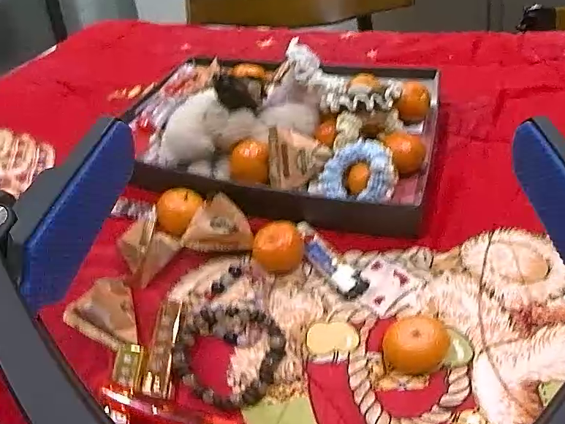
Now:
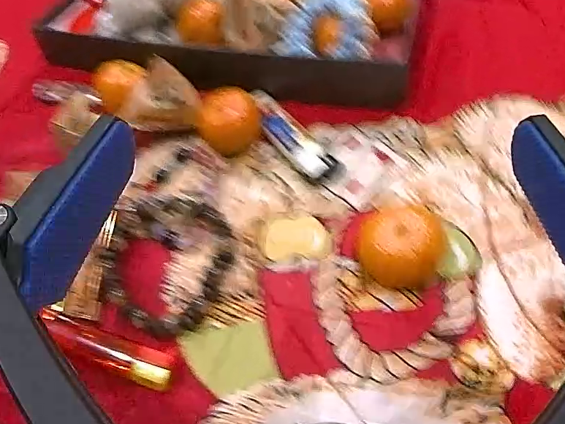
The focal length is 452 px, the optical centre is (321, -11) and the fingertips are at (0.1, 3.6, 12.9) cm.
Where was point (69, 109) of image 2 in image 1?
[133, 226]
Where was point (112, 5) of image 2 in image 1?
[168, 138]
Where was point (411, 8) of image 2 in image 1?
[425, 151]
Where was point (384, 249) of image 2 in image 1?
[401, 345]
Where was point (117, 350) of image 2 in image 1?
[190, 419]
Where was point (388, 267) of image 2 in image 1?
[404, 358]
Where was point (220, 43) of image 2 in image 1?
[267, 181]
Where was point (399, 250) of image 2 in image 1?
[413, 346]
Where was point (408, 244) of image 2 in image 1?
[419, 341]
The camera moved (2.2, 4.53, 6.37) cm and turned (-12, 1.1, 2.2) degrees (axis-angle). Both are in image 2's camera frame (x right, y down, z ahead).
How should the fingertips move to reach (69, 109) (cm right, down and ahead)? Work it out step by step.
Match in image 1: (133, 226)
Lens distortion: too large to triangulate
Estimated depth ≈ 23.8 cm
Right of the camera ≈ -15.4 cm
Down from the camera ≈ 7.3 cm
Offset = (right, down, depth) - fingertips = (-15.4, 7.3, 23.8) - (0.1, 3.6, 12.9) = (-15.5, 3.7, 10.9) cm
Between the fingers? no
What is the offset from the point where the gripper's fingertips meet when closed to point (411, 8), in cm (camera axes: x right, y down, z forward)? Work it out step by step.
Match in image 1: (425, 151)
Lens distortion: too large to triangulate
Estimated depth ≈ 31.8 cm
Right of the camera = (x - centre x) · depth / focal length = (411 - 321) · 31.8 / 452 = 6.3 cm
Down from the camera = (y - centre y) · depth / focal length = (8 - (-11)) · 31.8 / 452 = 1.3 cm
Offset = (right, down, depth) - fingertips = (6.3, 1.3, 31.8) - (0.1, 3.6, 12.9) = (6.2, -2.3, 18.9) cm
Between the fingers? no
